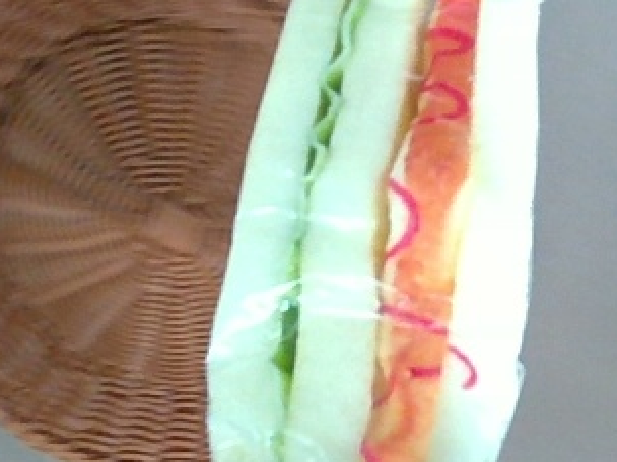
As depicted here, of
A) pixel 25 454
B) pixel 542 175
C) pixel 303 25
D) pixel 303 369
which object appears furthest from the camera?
pixel 25 454

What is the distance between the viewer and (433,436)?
113 millimetres

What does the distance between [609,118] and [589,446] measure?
206 millimetres

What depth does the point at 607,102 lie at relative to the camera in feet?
1.271

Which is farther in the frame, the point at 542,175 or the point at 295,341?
the point at 542,175

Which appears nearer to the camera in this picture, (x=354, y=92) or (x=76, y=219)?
(x=354, y=92)

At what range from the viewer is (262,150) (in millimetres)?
131

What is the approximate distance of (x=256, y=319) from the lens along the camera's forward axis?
0.123 metres

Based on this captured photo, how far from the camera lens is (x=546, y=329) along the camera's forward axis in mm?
440

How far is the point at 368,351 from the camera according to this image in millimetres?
117

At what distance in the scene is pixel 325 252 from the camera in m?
0.122

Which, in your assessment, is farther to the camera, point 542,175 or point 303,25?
point 542,175

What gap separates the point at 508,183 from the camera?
12.0 cm

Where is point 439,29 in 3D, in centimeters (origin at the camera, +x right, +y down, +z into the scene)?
(2.3, -3.5, 13.3)

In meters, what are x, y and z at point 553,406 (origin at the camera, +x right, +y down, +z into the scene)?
(0.147, 0.106, 0.458)

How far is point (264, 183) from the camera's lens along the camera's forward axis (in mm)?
129

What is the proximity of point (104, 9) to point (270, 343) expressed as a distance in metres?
0.316

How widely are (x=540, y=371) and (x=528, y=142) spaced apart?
35.8 centimetres

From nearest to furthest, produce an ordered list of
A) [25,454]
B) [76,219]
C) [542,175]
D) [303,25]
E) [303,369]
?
[303,369] → [303,25] → [542,175] → [76,219] → [25,454]

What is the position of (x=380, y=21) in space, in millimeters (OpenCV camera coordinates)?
(13, -37, 137)

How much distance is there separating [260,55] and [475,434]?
1.030ft

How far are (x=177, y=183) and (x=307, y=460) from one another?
0.332 meters

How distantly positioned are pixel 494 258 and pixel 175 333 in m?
0.373
